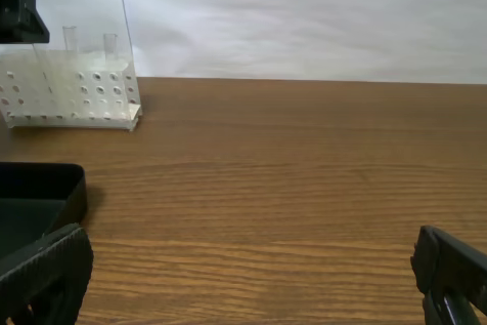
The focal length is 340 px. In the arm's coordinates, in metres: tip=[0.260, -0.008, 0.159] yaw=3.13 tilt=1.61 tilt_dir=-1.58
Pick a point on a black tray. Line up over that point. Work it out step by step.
Black tray: at (14, 201)
Going straight down, the gripper lands: below the image
Error right in the image ≈ -0.251 m
Error up in the image ≈ 0.172 m
Image right, in the arm's axes = (cos(yaw), sin(yaw)) = (cos(3.13), sin(3.13)) = (-1.000, 0.012)
Image up, in the arm's axes = (-sin(yaw), cos(yaw)) = (-0.012, -1.000)
Move = error right · image right + error up · image up = -0.251 · (-1.000, 0.012) + 0.172 · (-0.012, -1.000) = (0.249, -0.175) m
Target = tip + move = (0.260, -0.008) + (0.249, -0.175) = (0.509, -0.183) m
Distance to move = √(0.249² + (-0.175)²) = 0.304 m
Lined up already (within 0.02 m)? 0.304 ≥ 0.02, so no
